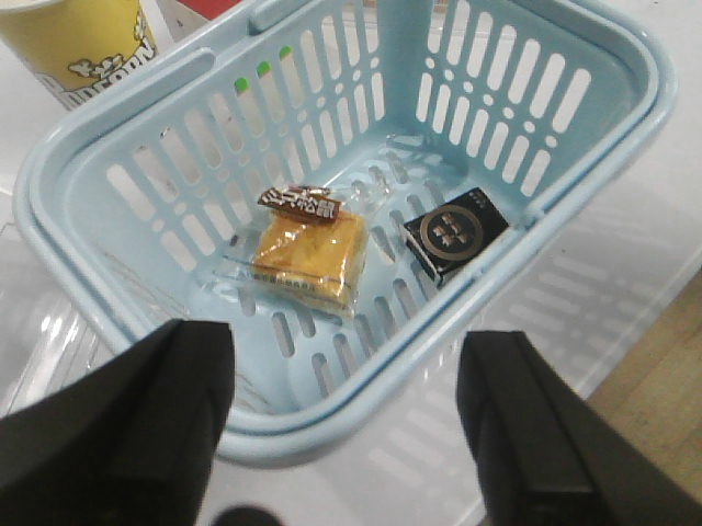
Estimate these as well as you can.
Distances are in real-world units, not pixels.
Measured point to point, the point at (183, 322) and the point at (545, 330) are 14 inches apart.
The range from the camera to the point at (238, 88) is 14 inches.
The point at (545, 330) has a depth from the camera of 16 inches.
In this image, the point at (98, 344) is behind the point at (616, 50) by roughly 5 inches.
Between the point at (246, 214) and the point at (183, 322), the nearer to the camera turns out to be the point at (183, 322).
The camera sees the point at (67, 374) at a depth of 17 inches.
